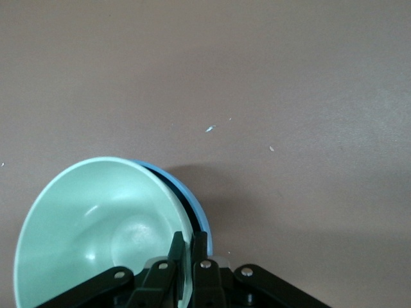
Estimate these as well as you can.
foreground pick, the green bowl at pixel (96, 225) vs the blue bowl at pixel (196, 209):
blue bowl
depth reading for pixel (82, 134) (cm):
26
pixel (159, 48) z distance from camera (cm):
25
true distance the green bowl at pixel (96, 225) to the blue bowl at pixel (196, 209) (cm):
9
